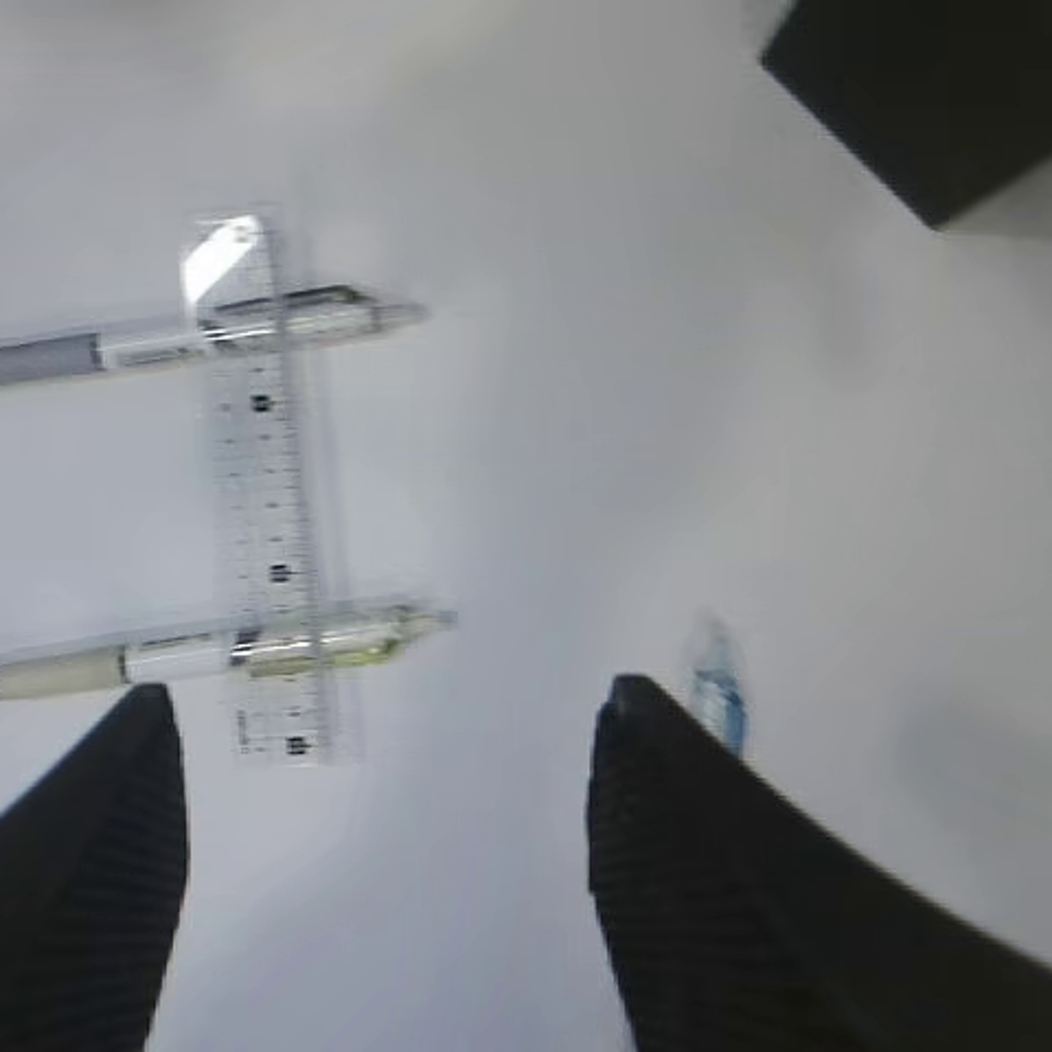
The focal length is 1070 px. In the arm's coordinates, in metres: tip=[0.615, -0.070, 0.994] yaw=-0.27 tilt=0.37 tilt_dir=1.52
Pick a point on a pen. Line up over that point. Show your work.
Pen: pixel (356, 636)
Where the gripper would land: (425, 523)
Offset right in the picture: about -0.020 m
Offset up in the picture: about -0.033 m
Picture right, in the arm's axes = (cos(yaw), sin(yaw)) = (cos(-0.27), sin(-0.27)) = (0.964, -0.267)
Picture up, in the arm's axes = (-sin(yaw), cos(yaw)) = (0.267, 0.964)
Move = offset right * picture right + offset up * picture up = -0.020 * (0.964, -0.267) + (-0.033) * (0.267, 0.964) = (-0.028, -0.026) m
New position = tip + move = (0.615, -0.070) + (-0.028, -0.026) = (0.587, -0.096) m
Length of the move = sqrt((-0.028)^2 + (-0.026)^2) = 0.038 m
Lined up before the move (within 0.02 m)? 0.038 >= 0.02, so no
